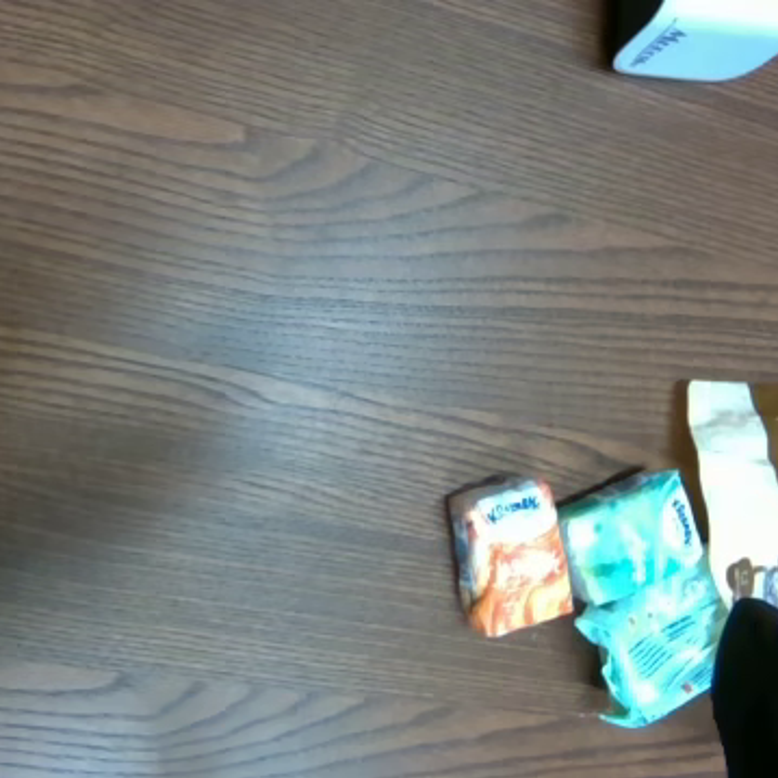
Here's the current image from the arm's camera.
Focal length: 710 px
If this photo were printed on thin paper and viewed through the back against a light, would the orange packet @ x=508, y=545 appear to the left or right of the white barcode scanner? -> right
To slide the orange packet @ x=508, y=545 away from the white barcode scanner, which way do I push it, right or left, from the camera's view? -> left
